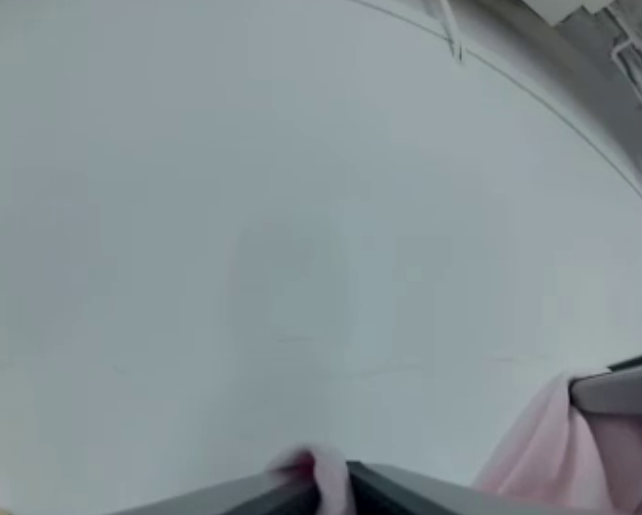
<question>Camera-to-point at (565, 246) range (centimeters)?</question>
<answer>88.0 centimeters.</answer>
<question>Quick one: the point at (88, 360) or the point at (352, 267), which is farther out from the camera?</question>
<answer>The point at (352, 267).</answer>
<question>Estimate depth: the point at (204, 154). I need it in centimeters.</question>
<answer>54.7 centimeters.</answer>
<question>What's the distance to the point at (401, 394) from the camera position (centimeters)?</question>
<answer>52.1 centimeters.</answer>
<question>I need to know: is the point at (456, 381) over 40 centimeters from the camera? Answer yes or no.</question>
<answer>Yes.</answer>
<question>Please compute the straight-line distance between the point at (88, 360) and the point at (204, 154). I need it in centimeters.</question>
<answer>42.4 centimeters.</answer>
